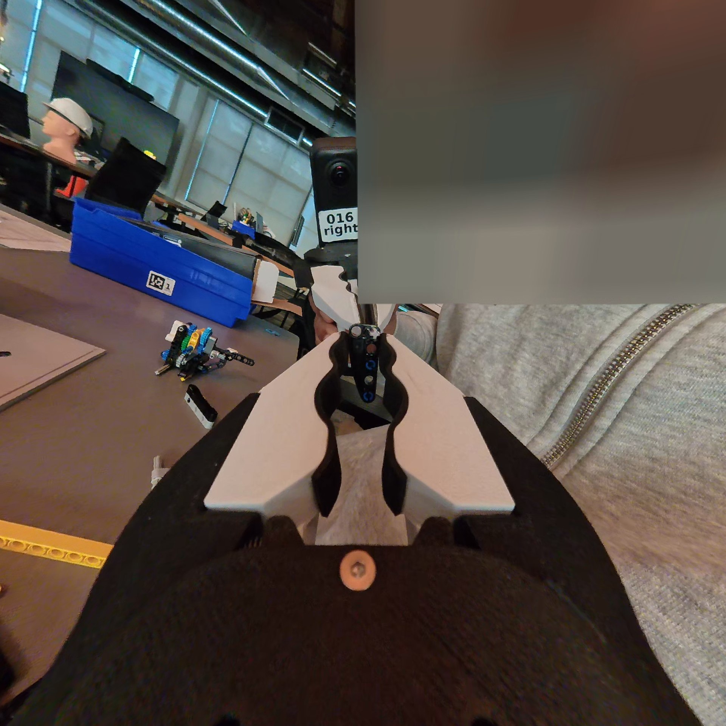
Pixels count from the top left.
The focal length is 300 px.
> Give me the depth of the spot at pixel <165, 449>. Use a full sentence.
Measured from the camera, the spot at pixel <165, 449> is 24cm away.
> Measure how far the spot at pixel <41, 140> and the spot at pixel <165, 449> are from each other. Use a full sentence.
The distance from the spot at pixel <41, 140> to the spot at pixel <165, 449> is 715cm.
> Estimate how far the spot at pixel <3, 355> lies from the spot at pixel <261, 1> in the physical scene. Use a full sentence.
distance from the spot at pixel <261, 1> to the spot at pixel <3, 355> is roughly 522cm
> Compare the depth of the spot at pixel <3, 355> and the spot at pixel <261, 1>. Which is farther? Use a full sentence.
For the spot at pixel <3, 355> versus the spot at pixel <261, 1>, the deeper object is the spot at pixel <261, 1>.
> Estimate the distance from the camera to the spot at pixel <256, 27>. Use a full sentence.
From the lens, the spot at pixel <256, 27> is about 359cm away.
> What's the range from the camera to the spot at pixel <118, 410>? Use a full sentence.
The picture puts the spot at pixel <118, 410> at a depth of 26cm.
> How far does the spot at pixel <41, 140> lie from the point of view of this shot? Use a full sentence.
The distance from the camera to the spot at pixel <41, 140> is 453cm.
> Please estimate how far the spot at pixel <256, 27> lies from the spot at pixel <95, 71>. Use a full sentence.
As the crow flies, the spot at pixel <256, 27> to the spot at pixel <95, 71> is 276cm.
